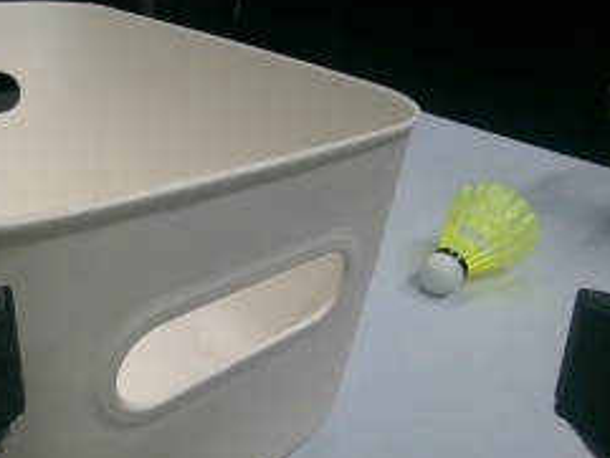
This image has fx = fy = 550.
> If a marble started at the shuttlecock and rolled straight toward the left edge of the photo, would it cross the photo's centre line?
Yes
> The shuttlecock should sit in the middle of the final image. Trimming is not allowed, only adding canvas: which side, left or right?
Right
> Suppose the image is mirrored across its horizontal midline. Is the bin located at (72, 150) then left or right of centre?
Left
